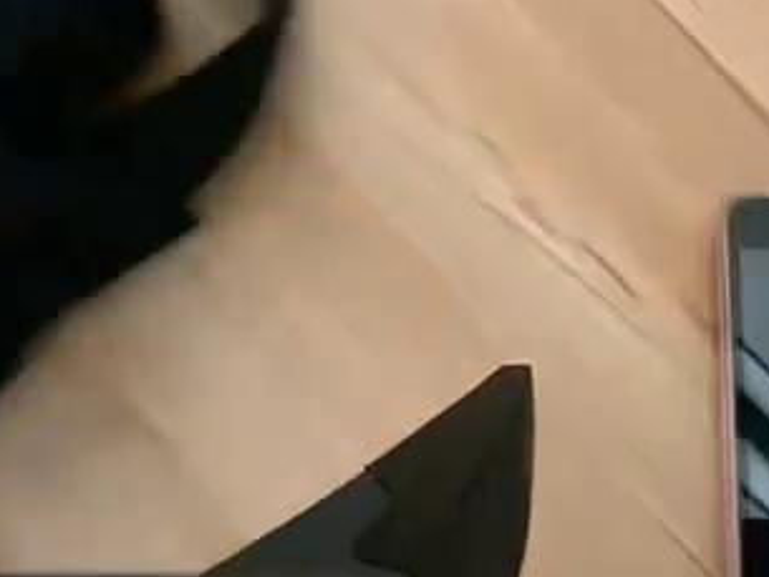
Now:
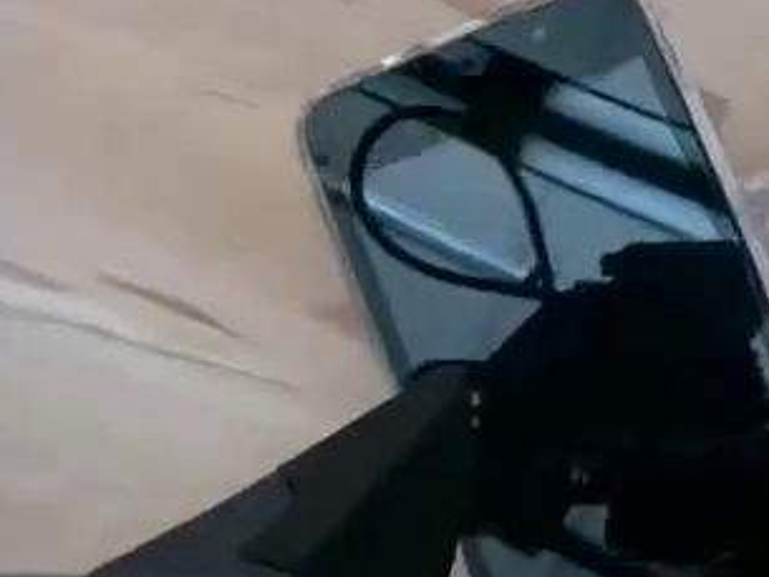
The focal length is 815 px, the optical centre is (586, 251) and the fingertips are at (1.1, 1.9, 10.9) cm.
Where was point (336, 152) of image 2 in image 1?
[737, 230]
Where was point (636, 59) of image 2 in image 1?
out of view
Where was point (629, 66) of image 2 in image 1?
out of view
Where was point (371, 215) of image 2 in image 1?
[744, 271]
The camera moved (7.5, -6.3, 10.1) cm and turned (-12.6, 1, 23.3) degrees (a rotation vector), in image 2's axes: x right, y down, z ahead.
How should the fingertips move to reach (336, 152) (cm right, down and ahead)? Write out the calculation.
Same point in image 1: (737, 230)
Lens distortion: small
Without the rotation = (737, 230) rotated by (12.6, -1, -23.3) degrees = (670, -6)
Disparity in x = 670 - 336 = 334 px
Pixels from centre = 670 - 586 = 84 px
Depth = (focal length * move right - pixels from centre * move ahead) / disparity = (815 * 7.5 - 84 * 10.1) / 334 = (6112.5 - 848.4) / 334 = 5264.1 / 334 = 15.8 cm
Right of the camera = (x - centre x) * depth / focal length = (336 - 586) * 15.8 / 815 = -4.8 cm
Down from the camera = (y - centre y) * depth / focal length = (152 - 251) * 15.8 / 815 = -1.9 cm
Offset = (right, down, depth) - fingertips = (-4.8, -1.9, 15.8) - (1.1, 1.9, 10.9) = (-5.9, -3.8, 4.9) cm
Between the fingers? no
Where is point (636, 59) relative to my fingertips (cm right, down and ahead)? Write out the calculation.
Same point in image 1: out of view, so can't triangulate
Estimated depth ~ 15.0 cm
Right of the camera = (x - centre x) * depth / focal length = (636 - 586) * 15.0 / 815 = 0.9 cm
Down from the camera = (y - centre y) * depth / focal length = (59 - 251) * 15.0 / 815 = -3.5 cm
Offset = (right, down, depth) - fingertips = (0.9, -3.5, 15.0) - (1.1, 1.9, 10.9) = (-0.2, -5.4, 4.1) cm
Between the fingers? no
